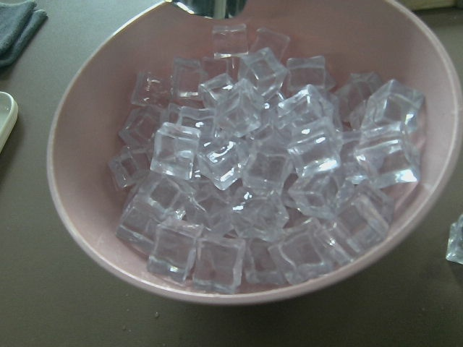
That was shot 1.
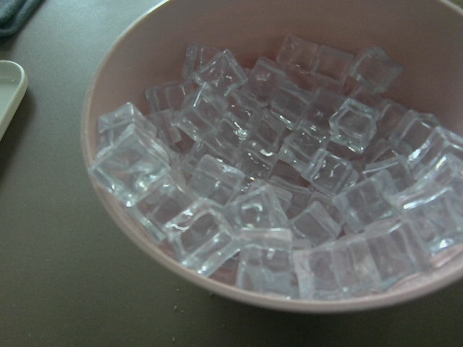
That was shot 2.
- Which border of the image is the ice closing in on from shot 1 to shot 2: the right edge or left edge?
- right edge
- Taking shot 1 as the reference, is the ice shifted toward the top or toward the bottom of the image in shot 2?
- toward the top
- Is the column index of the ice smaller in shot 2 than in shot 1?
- no
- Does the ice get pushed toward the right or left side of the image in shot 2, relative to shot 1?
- right
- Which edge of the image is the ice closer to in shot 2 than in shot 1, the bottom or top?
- top
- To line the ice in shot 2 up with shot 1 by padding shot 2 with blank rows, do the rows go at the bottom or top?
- top
